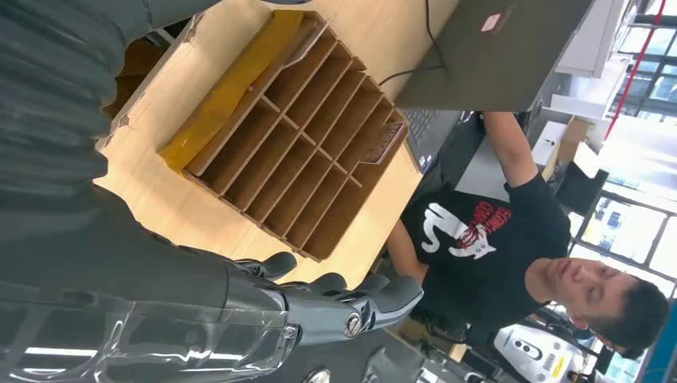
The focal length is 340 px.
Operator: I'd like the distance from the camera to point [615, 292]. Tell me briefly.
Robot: From the lens, point [615, 292] is about 32.4 inches away.
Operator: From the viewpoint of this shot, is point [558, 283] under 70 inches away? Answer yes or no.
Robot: Yes
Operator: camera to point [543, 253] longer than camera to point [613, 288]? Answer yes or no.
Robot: Yes
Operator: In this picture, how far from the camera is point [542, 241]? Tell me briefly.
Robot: In camera coordinates, point [542, 241] has a depth of 39.9 inches.
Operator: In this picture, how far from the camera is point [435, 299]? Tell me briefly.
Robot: In this image, the depth of point [435, 299] is roughly 43.5 inches.
